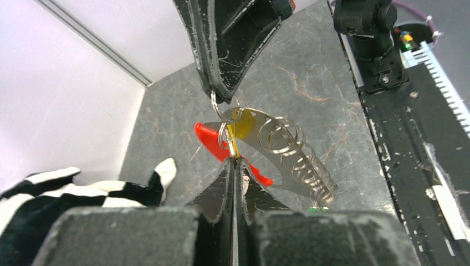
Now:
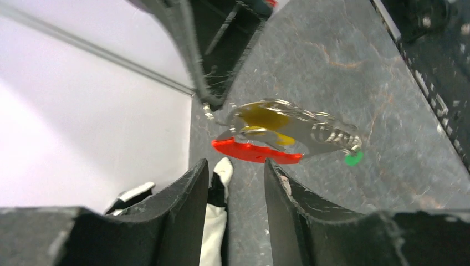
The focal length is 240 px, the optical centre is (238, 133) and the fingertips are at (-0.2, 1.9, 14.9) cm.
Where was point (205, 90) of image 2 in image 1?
[218, 75]
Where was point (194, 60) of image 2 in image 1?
[212, 36]
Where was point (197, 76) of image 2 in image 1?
[212, 56]
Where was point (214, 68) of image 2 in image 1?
[228, 53]
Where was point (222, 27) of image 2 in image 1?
[243, 10]
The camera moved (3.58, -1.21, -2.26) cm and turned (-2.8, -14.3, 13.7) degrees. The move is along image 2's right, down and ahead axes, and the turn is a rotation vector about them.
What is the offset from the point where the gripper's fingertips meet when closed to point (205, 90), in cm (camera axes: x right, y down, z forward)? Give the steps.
Same point in image 1: (218, 75)
Lens distortion: small
Corrected for the turn = (218, 75) rotated by (2.8, 14.3, -13.7) degrees = (263, 62)
Shift in x = 263 - 205 = 58 px
Pixels from centre = 263 - 238 = 25 px
Depth = (focal length * move right - pixels from centre * move ahead) / shift = (240 * 3.58 - 25 * (-2.26)) / 58 = (859.2 - (-56.5)) / 58 = 915.7 / 58 = 15.8 cm
Right of the camera = (x - centre x) * depth / focal length = (205 - 238) * 15.8 / 240 = -2.2 cm
Down from the camera = (y - centre y) * depth / focal length = (90 - 133) * 15.8 / 240 = -2.8 cm
From the fingertips = (right, down, depth) - fingertips = (-2.2, -2.8, 15.8) - (-0.2, 1.9, 14.9) = (-2.0, -4.7, 0.9) cm
Would the fingertips close on that exact spot? no
